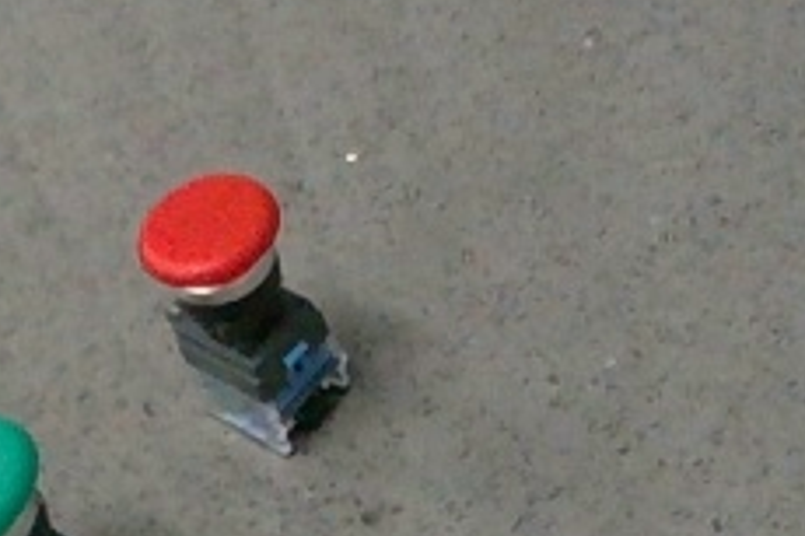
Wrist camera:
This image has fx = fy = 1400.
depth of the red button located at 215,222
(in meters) 0.354 meters from the camera.
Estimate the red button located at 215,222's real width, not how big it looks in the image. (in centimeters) Approximately 3.5 centimeters.
